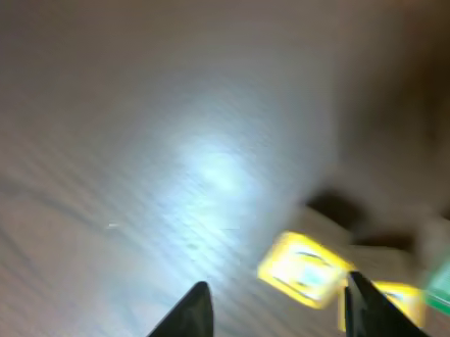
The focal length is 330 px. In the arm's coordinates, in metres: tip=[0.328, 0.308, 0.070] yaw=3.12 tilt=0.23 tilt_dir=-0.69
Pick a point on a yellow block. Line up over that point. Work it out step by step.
Yellow block: at (300, 267)
Going straight down, the gripper lands at: (290, 231)
Gap right in the image ≈ 0.004 m
Gap up in the image ≈ -0.017 m
Image right, in the arm's axes = (cos(yaw), sin(yaw)) = (cos(3.12), sin(3.12)) = (-1.000, 0.022)
Image up, in the arm's axes = (-sin(yaw), cos(yaw)) = (-0.022, -1.000)
Move = gap right × image right + gap up × image up = 0.004 × (-1.000, 0.022) + (-0.017) × (-0.022, -1.000) = (-0.004, 0.017) m
Goal = tip + move = (0.328, 0.308) + (-0.004, 0.017) = (0.324, 0.325) m
Length of the move = √((-0.004)² + 0.017²) = 0.017 m
Lined up before the move (within 0.02 m)? 0.017 < 0.02, so yes
